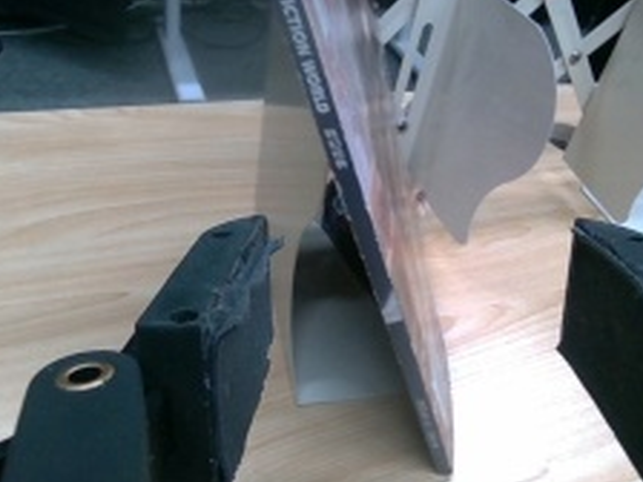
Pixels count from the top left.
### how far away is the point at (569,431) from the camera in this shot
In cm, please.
The camera is separated from the point at (569,431) by 30.3 centimeters.

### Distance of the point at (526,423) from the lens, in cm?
Measured from the camera, the point at (526,423) is 30.3 centimeters away.

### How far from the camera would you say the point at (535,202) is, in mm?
The range from the camera to the point at (535,202) is 439 millimeters.

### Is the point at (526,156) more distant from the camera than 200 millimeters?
Yes.

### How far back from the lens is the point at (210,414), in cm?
From the lens, the point at (210,414) is about 7.3 centimeters away.

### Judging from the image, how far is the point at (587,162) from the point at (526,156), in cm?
A straight line from the point at (587,162) to the point at (526,156) would be 15.8 centimeters long.

